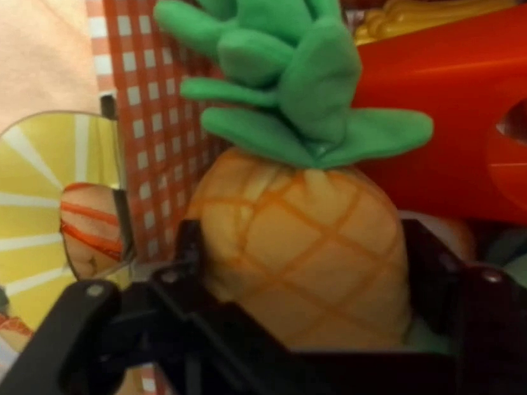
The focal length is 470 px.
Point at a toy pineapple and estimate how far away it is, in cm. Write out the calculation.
Position in the image: (301, 224)
Edges: (216, 161), (432, 126)
Size in the image = √((432 − 216)² + (161 − 126)²) = 219 px
Real size ≈ 6.9 cm
Distance from the camera = focal length × real size ÷ size in the image = 470 × 6.9 ÷ 219 = 14.8 cm
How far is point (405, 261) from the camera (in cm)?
14.6
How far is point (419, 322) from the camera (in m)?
0.150
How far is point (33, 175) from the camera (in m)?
0.147
